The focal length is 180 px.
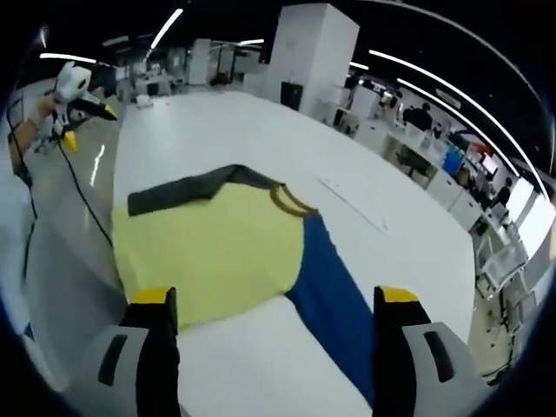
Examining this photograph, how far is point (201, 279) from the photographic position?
26.8 cm

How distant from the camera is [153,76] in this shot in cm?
351.7

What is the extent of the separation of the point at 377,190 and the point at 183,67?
6601mm

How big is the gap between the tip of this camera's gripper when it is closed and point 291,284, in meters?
0.175

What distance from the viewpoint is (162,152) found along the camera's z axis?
1.752 feet

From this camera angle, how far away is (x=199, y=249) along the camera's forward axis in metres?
0.309

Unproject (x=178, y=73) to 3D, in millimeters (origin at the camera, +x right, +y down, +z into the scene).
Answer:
(-3076, -4350, 4097)

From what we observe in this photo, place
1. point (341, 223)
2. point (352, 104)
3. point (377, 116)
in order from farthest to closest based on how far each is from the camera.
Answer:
point (377, 116) → point (352, 104) → point (341, 223)

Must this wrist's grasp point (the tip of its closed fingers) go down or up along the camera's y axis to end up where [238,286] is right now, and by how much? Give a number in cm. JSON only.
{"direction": "down", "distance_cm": 6.8}

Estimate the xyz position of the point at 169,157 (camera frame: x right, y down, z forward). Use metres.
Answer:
(-0.343, -0.168, 0.517)

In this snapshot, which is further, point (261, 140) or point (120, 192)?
point (261, 140)

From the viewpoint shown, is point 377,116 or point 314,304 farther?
point 377,116

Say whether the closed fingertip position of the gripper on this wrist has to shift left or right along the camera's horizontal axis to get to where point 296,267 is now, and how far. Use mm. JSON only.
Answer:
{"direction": "right", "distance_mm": 29}

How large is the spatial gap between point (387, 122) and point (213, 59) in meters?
5.742

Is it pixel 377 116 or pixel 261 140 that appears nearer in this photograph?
pixel 261 140

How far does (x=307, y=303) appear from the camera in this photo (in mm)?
271

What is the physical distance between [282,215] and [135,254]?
12.80 inches

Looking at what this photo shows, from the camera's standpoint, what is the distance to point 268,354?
7.99 inches

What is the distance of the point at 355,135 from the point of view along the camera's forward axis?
213.7 cm

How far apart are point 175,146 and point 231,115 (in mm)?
472

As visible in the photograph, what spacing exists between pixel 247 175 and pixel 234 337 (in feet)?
1.317

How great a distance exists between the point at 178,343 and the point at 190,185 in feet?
1.159

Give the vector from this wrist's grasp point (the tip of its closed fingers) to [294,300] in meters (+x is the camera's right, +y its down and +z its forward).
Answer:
(0.021, 0.094, 0.146)

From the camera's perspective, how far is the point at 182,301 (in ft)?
0.753

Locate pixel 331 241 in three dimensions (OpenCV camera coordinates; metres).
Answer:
(0.124, 0.070, 0.384)

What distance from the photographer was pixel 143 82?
3.300 m

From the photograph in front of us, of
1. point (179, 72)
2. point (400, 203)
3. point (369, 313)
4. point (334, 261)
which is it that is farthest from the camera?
point (179, 72)
